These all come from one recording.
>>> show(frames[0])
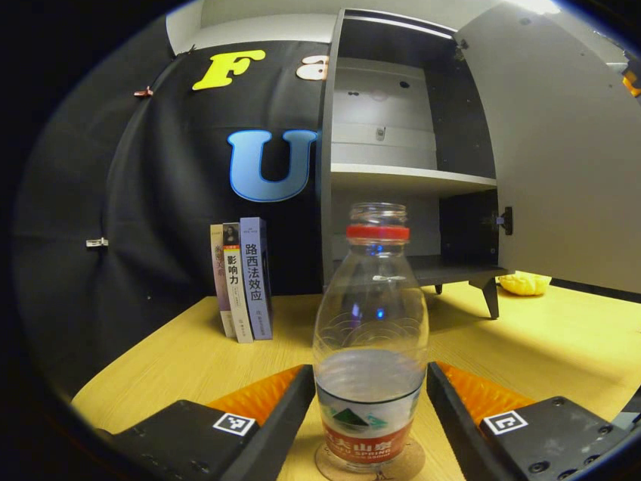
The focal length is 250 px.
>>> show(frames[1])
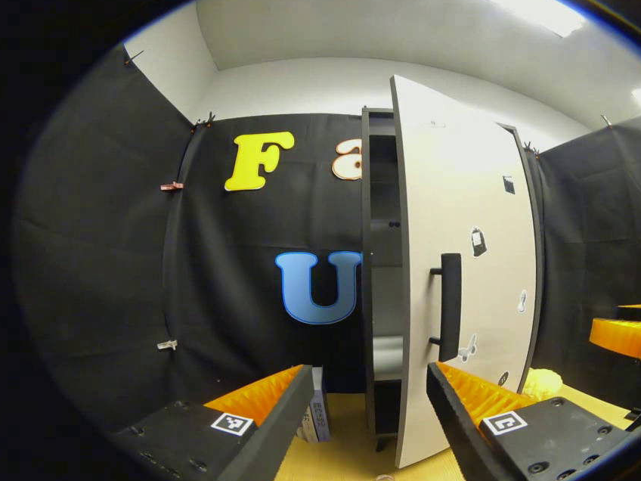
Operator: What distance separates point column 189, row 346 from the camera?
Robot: Approximately 81.4 centimetres.
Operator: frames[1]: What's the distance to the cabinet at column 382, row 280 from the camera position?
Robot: Approximately 64.9 centimetres.
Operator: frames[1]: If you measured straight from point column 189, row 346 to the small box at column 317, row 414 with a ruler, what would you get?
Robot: Close to 64.4 centimetres.
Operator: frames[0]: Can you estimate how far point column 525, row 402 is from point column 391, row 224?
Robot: Straight line: 12.6 centimetres.
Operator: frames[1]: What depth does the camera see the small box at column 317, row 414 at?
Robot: 46.4 centimetres, roughly.
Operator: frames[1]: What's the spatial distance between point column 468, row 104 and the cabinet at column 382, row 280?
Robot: Straight line: 123.4 centimetres.
